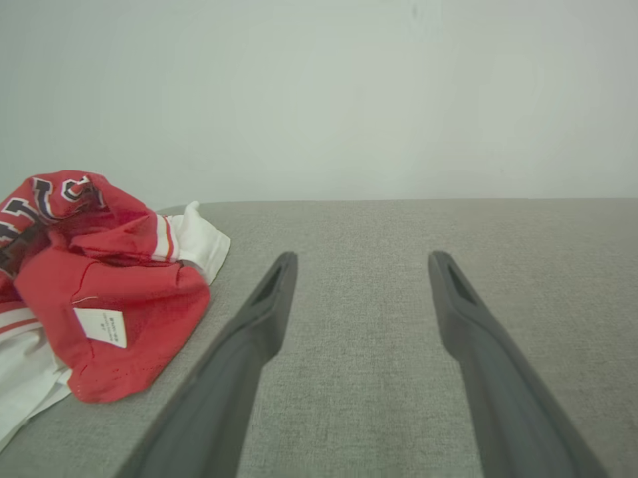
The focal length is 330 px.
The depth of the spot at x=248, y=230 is 39.3 centimetres.
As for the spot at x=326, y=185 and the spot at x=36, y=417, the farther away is the spot at x=326, y=185.
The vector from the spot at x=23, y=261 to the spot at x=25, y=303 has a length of 3.1 centimetres.
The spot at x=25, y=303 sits 23.7 centimetres from the camera.
